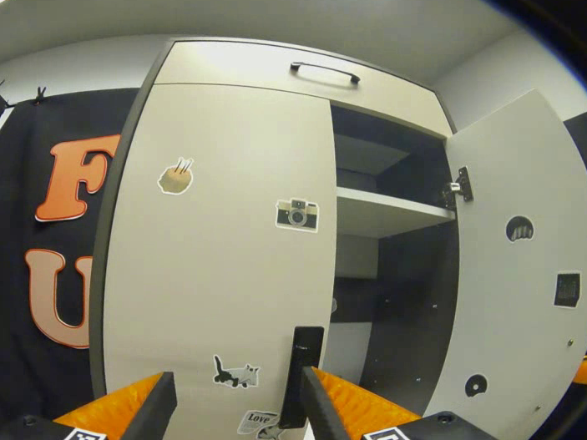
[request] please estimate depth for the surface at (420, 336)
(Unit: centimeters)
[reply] About 42.0 cm
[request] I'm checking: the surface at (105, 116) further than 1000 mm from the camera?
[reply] No
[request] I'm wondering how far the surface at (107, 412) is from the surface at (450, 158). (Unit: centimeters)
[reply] About 56.0 cm
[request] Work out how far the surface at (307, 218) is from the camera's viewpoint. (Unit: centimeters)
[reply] About 29.7 cm
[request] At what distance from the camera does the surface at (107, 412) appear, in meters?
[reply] About 0.062 m
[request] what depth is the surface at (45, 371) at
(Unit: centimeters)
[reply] About 40.2 cm
